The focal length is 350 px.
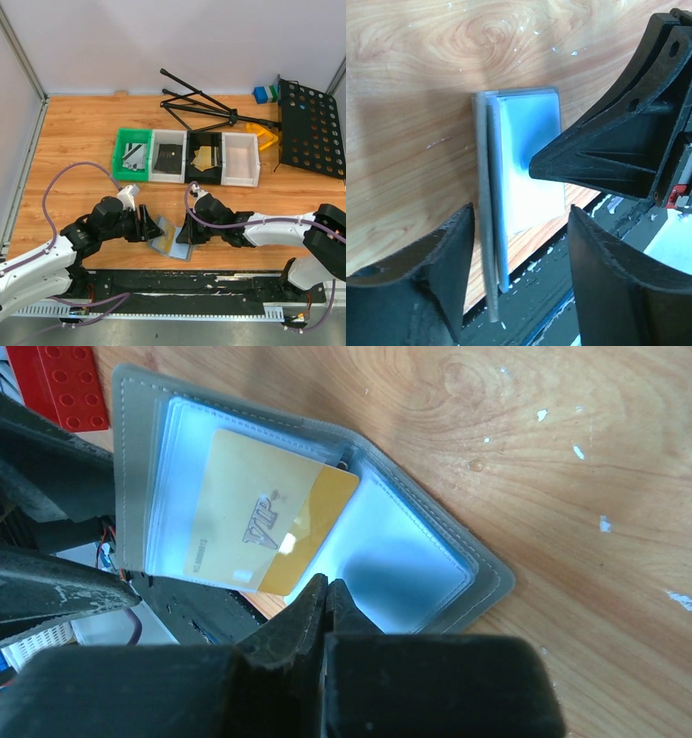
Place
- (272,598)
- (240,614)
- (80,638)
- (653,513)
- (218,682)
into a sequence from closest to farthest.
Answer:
(218,682) → (653,513) → (272,598) → (240,614) → (80,638)

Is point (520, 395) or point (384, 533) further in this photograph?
point (384, 533)

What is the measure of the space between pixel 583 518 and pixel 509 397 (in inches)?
1.59

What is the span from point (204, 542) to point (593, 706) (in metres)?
0.152

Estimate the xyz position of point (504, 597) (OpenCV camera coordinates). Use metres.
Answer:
(0.056, 0.020, 0.120)

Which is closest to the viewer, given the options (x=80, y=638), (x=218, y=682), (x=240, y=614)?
(x=218, y=682)

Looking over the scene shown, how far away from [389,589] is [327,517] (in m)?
0.038

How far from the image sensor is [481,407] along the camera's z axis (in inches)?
4.17

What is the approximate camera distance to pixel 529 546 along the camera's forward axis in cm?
11.0

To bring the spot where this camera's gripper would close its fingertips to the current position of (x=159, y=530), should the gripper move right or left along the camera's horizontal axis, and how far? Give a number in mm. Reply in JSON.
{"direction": "left", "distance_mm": 68}

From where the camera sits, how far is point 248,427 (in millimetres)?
113

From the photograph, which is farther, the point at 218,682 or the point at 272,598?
the point at 272,598

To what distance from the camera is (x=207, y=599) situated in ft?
0.889

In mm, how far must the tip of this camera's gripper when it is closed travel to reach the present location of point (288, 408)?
80

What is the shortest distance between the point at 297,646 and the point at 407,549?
0.066 metres

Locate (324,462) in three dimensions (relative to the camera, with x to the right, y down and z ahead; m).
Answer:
(-0.006, -0.027, 0.123)

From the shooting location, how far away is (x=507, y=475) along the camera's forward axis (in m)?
0.107

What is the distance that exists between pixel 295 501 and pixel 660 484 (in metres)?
0.107

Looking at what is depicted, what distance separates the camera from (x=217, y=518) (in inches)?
5.37

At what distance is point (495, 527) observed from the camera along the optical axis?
0.115 m

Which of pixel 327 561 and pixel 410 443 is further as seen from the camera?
pixel 327 561

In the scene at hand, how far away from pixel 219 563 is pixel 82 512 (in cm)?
6.7

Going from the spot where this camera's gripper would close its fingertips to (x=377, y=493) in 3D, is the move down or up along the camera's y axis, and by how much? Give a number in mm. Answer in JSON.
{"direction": "up", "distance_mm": 36}

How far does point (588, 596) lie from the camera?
10.4cm

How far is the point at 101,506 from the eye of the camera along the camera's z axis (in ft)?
0.501

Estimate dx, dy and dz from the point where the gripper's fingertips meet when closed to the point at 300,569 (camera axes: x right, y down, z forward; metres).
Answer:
(-0.014, -0.004, 0.014)

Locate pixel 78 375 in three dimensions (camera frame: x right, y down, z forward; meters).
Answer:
(-0.199, -0.124, 0.261)
